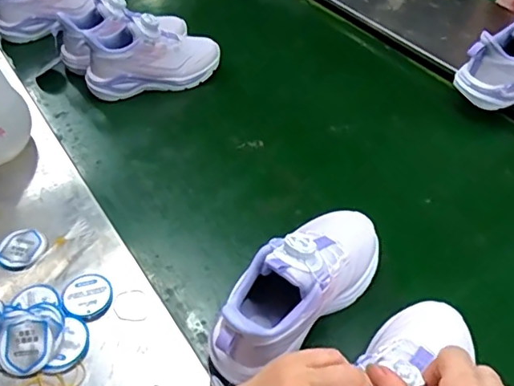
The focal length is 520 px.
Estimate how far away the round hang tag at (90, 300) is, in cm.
50.8
